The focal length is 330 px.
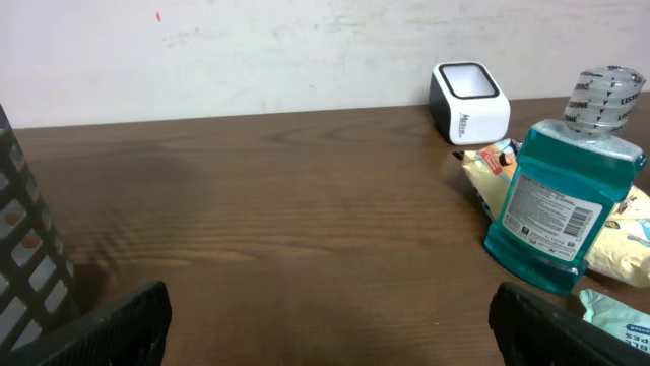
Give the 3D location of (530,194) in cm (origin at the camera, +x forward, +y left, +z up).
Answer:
(25.2, -15.7, -0.8)

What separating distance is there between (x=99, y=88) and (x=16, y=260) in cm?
46.3

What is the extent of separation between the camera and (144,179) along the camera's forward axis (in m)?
0.43

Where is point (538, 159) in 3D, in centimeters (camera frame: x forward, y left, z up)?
(23.9, -15.5, 1.8)

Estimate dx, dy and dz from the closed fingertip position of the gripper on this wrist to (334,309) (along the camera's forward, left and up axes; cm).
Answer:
(17.3, -0.7, -6.9)

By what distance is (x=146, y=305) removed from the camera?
0.08 m

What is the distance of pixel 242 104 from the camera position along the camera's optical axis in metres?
0.59

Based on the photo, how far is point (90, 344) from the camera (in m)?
0.06

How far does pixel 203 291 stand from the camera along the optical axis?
0.29 metres

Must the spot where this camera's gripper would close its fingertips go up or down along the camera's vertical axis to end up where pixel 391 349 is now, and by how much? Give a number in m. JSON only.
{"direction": "down", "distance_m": 0.087}

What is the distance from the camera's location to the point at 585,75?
0.21 m

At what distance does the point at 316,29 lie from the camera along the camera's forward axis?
0.53 m

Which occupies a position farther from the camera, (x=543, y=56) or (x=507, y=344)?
(x=543, y=56)

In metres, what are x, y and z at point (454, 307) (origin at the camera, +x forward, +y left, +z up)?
(0.266, -0.103, -0.100)

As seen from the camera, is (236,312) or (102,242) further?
(102,242)

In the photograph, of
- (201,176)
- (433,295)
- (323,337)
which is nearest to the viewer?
(323,337)

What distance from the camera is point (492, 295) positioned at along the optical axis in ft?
0.90

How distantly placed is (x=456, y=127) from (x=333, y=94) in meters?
0.23

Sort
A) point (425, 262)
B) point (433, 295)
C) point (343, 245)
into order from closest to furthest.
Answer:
point (433, 295) < point (425, 262) < point (343, 245)

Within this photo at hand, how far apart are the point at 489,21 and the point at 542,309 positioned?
595 mm

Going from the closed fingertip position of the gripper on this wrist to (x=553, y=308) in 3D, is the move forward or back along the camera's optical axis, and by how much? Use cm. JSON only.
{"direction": "back", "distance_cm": 2.0}

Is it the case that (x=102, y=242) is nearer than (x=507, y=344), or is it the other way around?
(x=507, y=344)

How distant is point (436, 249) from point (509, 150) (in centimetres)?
14.4

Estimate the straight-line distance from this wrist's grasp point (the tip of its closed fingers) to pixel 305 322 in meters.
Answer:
0.18

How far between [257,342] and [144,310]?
186 mm

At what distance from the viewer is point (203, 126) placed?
55.9 cm

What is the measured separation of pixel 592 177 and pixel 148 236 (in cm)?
39.1
